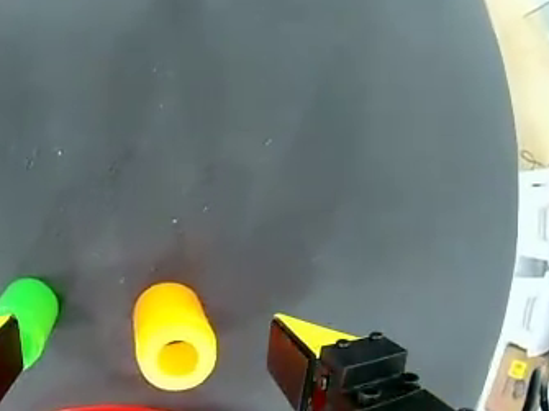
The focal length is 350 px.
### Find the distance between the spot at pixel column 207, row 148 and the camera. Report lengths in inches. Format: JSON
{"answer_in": 6.2}

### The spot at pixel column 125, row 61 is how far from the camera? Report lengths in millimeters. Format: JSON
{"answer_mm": 144}

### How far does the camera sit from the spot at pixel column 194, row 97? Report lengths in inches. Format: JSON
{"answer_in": 6.1}

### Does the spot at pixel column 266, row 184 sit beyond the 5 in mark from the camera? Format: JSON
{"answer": true}

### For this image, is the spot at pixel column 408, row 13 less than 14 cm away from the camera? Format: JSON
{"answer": false}

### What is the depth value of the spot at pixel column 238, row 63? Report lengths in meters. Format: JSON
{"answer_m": 0.164}

